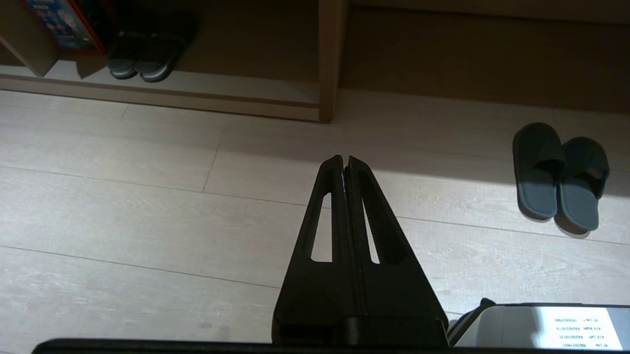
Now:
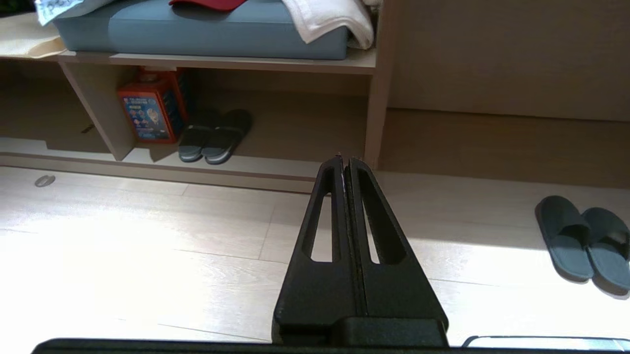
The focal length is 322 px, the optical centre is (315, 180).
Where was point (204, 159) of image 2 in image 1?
[139, 76]
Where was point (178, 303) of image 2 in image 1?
[117, 238]
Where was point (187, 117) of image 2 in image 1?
[117, 20]
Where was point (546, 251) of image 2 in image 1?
[514, 187]
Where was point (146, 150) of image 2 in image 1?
[73, 63]
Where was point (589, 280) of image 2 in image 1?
[551, 218]
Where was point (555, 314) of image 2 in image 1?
[506, 254]
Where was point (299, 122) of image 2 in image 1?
[255, 26]
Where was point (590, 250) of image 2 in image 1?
[562, 186]
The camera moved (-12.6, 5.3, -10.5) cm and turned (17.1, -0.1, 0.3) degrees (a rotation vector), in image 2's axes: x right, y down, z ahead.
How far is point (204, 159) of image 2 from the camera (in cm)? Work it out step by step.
In image 1: (139, 76)
Lens distortion: small
Corrected for the turn = (139, 76) rotated by (-17.1, 0.1, -0.3) degrees = (148, 176)
Shift in x = 148 - 204 = -56 px
Pixels from centre = 148 - 315 = -167 px
Depth = (focal length * move right - pixels from centre * move ahead) / shift = (322 * (-12.6) - (-167) * (-10.5)) / (-56) = (-4057.2 - 1753.5) / (-56) = -5810.7 / (-56) = 103.8 cm
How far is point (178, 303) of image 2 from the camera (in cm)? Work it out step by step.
In image 1: (117, 238)
Lens distortion: small
Corrected for the turn = (117, 238) rotated by (-17.1, 0.1, -0.3) degrees = (97, 347)
Shift in x = 97 - 178 = -81 px
Pixels from centre = 97 - 315 = -218 px
Depth = (focal length * move right - pixels from centre * move ahead) / shift = (322 * (-12.6) - (-218) * (-10.5)) / (-81) = (-4057.2 - 2289) / (-81) = -6346.2 / (-81) = 78.3 cm
